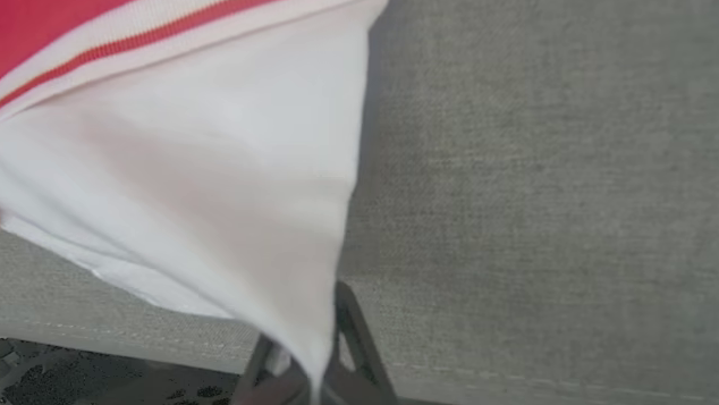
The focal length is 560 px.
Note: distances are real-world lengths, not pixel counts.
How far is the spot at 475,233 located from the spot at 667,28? 5 cm
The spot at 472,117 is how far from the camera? 12 cm
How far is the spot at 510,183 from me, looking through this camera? 12 cm
